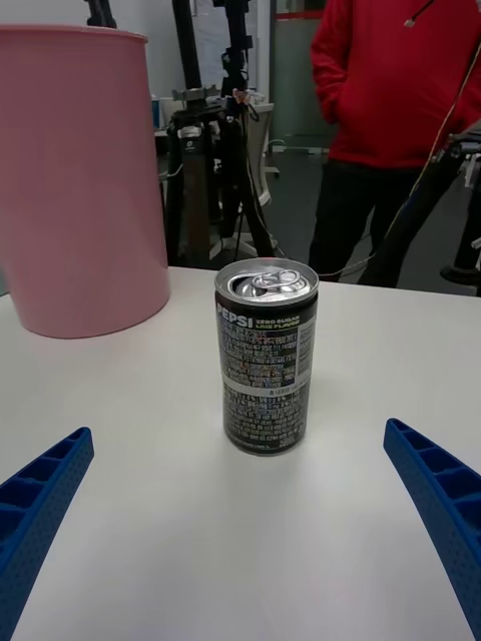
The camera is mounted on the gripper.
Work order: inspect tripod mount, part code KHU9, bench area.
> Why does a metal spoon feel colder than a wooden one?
Metal conducts heat away from your hand faster than wood does.
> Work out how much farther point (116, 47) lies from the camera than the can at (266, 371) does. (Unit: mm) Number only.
64
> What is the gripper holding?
Nothing; its jaws are empty
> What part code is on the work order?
The part code is KHU9.
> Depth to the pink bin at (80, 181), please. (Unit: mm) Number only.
279
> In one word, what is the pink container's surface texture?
Smooth
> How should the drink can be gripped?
Grip it gently around its sides and keep it upright, since thin metal dents easily and any drink inside could spill.
